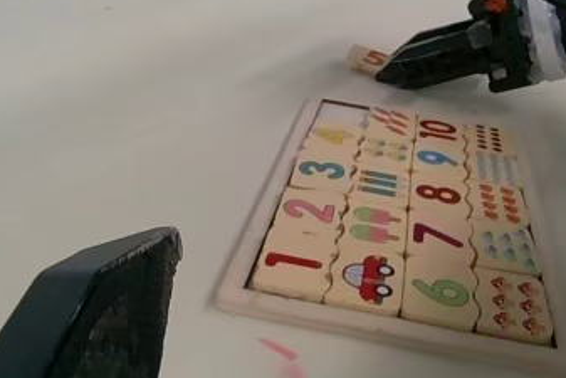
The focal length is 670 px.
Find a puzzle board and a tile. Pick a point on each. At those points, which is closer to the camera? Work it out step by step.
Puzzle board: pixel (397, 229), depth ≈ 28.0 cm
Tile: pixel (513, 303), depth ≈ 24.9 cm
Compare the depths: 24.9 < 28.0
Closer: tile
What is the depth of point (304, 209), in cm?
28.2
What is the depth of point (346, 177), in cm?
31.2
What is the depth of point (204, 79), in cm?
39.1
